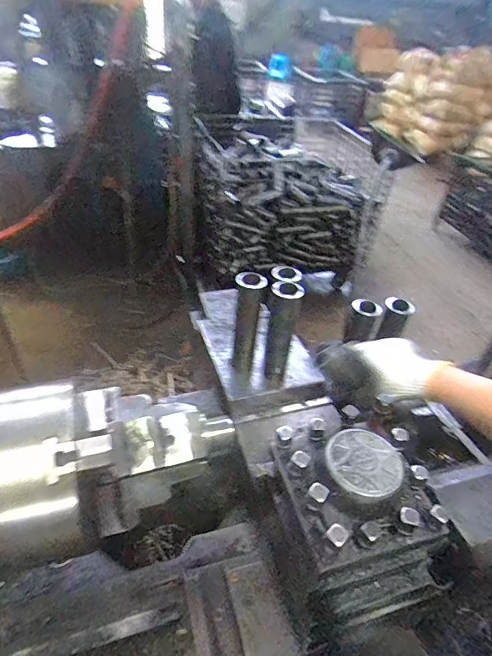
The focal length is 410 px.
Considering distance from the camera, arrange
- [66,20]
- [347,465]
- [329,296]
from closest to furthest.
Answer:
[347,465] → [66,20] → [329,296]

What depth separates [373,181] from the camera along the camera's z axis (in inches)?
86.69

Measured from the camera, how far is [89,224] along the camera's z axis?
7.379 feet

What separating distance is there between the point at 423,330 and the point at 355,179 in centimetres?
92.3

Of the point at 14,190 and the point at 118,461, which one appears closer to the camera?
the point at 118,461

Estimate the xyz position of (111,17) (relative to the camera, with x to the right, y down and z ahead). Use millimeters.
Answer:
(-683, -1573, 2067)

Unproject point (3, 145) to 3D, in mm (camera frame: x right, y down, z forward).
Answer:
(-1186, -891, 1995)

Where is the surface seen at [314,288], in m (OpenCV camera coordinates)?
(0.434, -0.250, 2.591)

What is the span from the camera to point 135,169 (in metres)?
2.13

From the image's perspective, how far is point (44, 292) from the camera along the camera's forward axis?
87.04 inches

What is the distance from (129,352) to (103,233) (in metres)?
0.69

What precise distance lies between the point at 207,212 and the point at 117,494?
1830 millimetres

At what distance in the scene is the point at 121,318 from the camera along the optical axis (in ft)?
7.19

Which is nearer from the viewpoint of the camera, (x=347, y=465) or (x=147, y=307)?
(x=347, y=465)

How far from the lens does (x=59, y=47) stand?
6.692 ft

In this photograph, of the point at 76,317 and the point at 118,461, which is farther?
the point at 76,317

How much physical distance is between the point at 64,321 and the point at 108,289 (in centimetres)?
28.2

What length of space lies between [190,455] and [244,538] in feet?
0.61

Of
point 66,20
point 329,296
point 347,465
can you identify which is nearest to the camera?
point 347,465

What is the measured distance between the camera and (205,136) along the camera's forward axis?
2.05 meters

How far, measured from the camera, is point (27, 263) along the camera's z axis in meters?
2.28

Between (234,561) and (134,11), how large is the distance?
8.465 feet

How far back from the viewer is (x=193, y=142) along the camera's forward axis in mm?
2067
